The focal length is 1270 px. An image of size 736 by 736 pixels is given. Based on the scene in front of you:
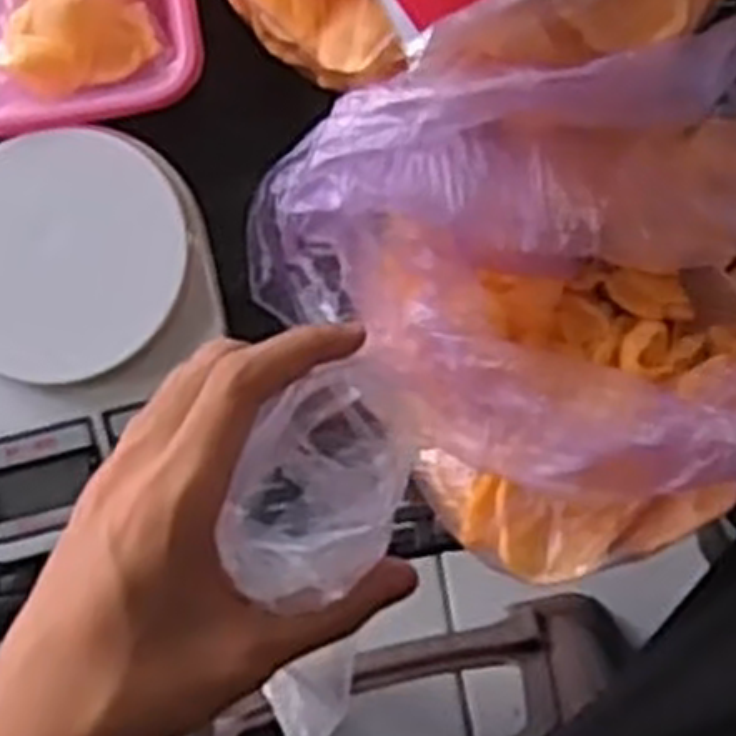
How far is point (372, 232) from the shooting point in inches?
21.15

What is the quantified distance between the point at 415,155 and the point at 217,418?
0.543 feet

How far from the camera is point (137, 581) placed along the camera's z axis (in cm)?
36.4

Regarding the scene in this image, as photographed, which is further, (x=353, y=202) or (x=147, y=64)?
(x=147, y=64)

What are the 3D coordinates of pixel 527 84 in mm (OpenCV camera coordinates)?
(61, -108, 475)

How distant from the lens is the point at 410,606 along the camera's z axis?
3.292 feet

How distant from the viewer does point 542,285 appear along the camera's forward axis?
548 millimetres

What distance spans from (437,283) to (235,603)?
18.5 centimetres

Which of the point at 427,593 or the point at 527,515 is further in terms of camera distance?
the point at 427,593

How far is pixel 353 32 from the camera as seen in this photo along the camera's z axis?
0.508 metres

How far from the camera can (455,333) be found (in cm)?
51.8

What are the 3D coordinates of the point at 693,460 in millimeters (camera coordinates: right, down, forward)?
(125, 35, 493)

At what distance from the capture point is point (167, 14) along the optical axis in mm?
599

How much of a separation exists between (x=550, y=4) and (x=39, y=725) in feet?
1.019

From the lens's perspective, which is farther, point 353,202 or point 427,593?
point 427,593

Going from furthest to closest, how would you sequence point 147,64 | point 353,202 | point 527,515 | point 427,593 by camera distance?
point 427,593
point 147,64
point 527,515
point 353,202

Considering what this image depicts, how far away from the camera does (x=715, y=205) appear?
0.542 metres

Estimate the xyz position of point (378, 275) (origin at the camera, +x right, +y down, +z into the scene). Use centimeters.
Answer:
(0.5, -3.9, 53.2)

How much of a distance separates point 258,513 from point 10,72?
0.302 m

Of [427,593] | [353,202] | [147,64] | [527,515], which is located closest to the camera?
[353,202]

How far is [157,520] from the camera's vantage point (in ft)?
1.197

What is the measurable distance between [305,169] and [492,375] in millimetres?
110

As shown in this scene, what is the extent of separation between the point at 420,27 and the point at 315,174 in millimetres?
70
